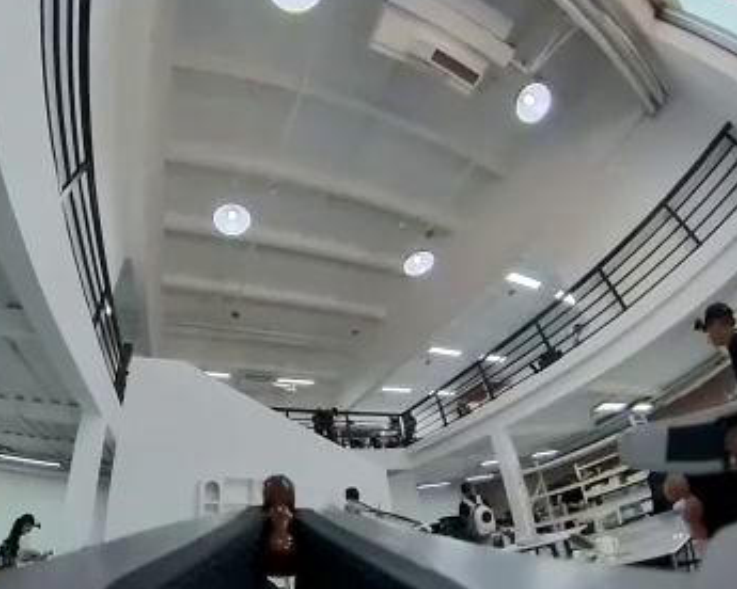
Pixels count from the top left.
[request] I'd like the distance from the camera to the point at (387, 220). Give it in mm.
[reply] Depth: 7173 mm.
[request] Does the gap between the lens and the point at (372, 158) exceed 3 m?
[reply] yes
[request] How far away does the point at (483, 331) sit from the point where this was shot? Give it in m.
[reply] Around 9.786 m.
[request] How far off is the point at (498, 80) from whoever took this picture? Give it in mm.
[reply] 5026 mm.
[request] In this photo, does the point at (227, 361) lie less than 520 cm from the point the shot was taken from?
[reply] no
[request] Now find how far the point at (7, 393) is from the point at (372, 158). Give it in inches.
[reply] approx 265.0 in
